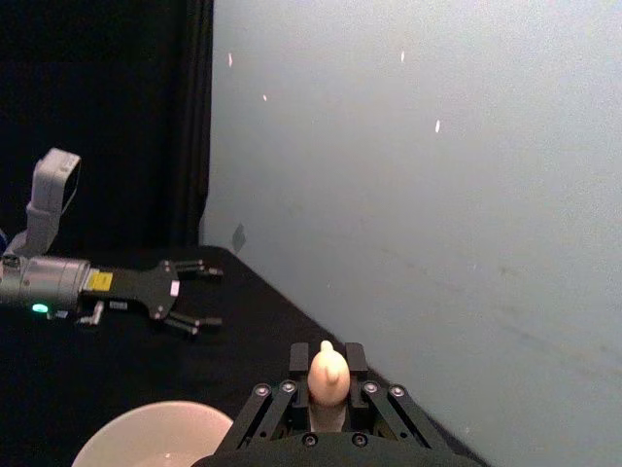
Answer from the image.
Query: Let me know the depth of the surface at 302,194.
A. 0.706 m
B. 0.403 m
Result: A.
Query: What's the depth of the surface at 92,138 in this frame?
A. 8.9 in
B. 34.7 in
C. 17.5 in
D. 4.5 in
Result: B.
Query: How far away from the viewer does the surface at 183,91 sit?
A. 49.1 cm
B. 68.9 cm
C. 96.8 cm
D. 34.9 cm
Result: C.
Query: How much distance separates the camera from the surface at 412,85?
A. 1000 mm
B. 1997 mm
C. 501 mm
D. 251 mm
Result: C.
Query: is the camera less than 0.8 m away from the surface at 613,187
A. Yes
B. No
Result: A.
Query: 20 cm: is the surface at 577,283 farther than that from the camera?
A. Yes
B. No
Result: A.
